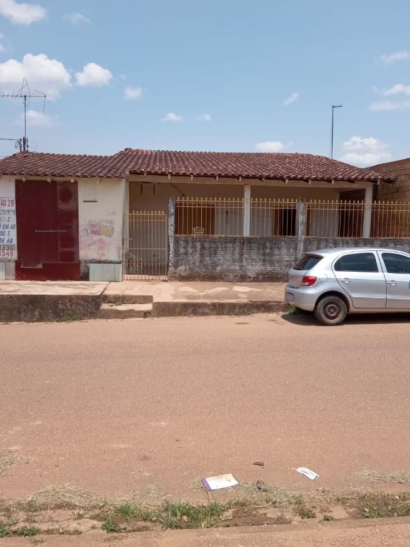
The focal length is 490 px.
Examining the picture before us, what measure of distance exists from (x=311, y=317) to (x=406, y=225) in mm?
6206

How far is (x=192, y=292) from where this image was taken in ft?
37.4

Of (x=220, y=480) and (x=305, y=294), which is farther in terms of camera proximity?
(x=305, y=294)

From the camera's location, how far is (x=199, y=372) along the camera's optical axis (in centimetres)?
601

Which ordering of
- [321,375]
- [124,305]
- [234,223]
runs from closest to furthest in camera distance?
[321,375], [124,305], [234,223]

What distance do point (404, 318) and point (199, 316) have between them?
409 cm

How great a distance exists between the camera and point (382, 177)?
1486 cm

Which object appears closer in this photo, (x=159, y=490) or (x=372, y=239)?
(x=159, y=490)

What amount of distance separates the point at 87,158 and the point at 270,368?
39.0 ft

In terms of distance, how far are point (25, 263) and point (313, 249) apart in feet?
25.6

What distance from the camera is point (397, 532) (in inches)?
118

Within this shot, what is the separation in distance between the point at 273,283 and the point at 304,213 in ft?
6.76

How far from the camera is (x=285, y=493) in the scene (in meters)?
3.40

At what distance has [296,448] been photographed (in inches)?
160

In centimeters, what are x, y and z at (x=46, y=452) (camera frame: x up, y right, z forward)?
(-147, -130, 398)

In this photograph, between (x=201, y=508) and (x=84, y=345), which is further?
(x=84, y=345)

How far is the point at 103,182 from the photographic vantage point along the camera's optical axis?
12.9 metres

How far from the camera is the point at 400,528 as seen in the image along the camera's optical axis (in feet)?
9.97

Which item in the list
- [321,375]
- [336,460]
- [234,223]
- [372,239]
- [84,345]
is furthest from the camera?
[234,223]

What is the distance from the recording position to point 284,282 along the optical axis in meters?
13.4

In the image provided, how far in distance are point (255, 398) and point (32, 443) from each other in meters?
2.23

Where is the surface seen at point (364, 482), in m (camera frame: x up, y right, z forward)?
(-1.52, 1.16, 3.57)

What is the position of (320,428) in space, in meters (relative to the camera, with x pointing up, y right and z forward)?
(-1.40, 1.05, 4.42)
